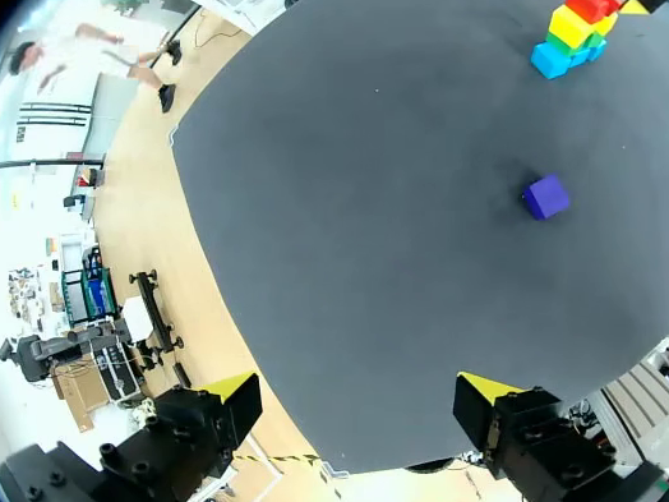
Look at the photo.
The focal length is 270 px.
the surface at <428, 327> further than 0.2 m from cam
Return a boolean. True
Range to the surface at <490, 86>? 20.2 cm.
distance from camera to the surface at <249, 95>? The surface at <249, 95> sits about 33.5 cm away.
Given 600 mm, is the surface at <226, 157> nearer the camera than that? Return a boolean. True
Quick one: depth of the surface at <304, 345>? About 31.2 cm from the camera.
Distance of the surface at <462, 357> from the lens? The camera is 23.0 cm from the surface at <462, 357>.
